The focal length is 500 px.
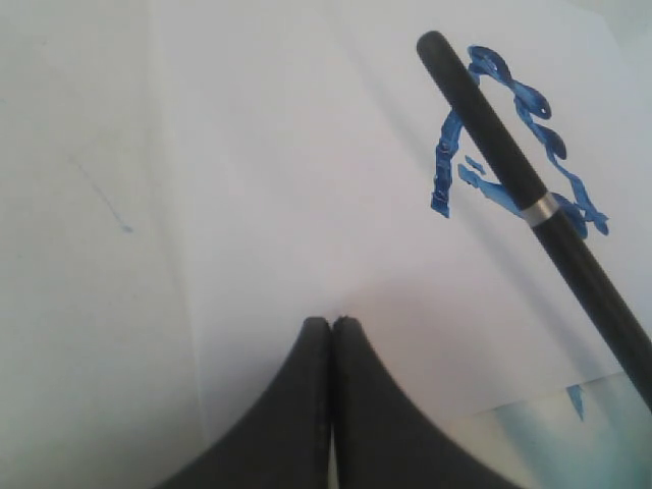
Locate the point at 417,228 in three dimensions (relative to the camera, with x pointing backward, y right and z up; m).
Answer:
(-0.163, 0.030, -0.002)

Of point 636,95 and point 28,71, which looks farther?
point 636,95

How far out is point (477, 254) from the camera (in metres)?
0.17

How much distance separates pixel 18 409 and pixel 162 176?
0.06 meters

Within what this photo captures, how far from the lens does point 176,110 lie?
5.48 inches

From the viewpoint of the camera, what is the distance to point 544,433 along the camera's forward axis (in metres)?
0.15

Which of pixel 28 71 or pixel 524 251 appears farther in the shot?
pixel 524 251

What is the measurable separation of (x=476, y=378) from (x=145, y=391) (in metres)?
0.09

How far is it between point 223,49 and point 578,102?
184mm

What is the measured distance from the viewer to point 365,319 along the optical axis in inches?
5.48

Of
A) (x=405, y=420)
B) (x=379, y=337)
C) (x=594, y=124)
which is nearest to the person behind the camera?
(x=405, y=420)

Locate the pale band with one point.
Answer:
(542, 209)

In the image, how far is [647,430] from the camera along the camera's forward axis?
175 millimetres

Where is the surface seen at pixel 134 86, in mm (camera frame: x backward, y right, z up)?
(-137, -51, 37)

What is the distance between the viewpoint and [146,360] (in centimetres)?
10.9

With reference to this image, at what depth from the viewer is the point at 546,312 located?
0.18 m

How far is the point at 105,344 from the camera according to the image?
0.350 feet
